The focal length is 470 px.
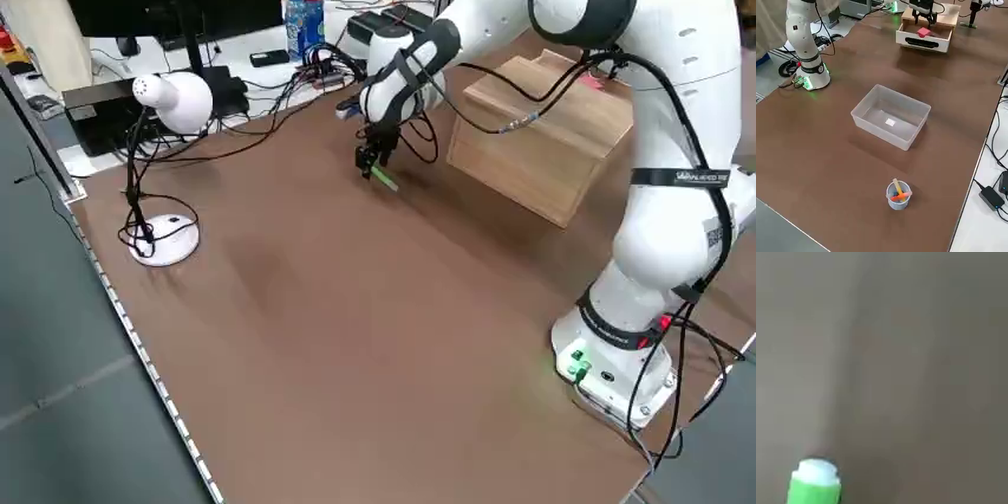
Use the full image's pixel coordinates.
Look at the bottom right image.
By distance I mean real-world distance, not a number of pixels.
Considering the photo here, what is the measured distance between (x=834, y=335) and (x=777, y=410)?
0.093 ft

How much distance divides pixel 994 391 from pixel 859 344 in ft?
0.140

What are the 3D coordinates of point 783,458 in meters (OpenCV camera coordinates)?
(-0.030, 0.024, 0.140)

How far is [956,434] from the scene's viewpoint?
14.7 centimetres

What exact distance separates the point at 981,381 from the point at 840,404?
0.141 feet

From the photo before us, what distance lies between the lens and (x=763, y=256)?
14.2 cm

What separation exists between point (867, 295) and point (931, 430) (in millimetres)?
45

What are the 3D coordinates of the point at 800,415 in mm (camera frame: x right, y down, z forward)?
(-25, 11, 141)

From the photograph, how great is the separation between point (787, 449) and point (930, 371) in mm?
49

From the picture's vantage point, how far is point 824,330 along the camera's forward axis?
0.143m

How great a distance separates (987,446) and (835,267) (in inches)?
2.77

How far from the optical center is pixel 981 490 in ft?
0.484

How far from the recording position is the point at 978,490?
14.7cm

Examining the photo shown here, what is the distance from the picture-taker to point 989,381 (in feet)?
0.488

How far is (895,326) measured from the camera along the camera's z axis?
0.146 metres

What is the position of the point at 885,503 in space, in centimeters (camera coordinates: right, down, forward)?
(0.1, 3.9, 14.4)

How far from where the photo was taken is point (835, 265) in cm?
14.4

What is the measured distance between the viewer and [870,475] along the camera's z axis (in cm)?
14.3
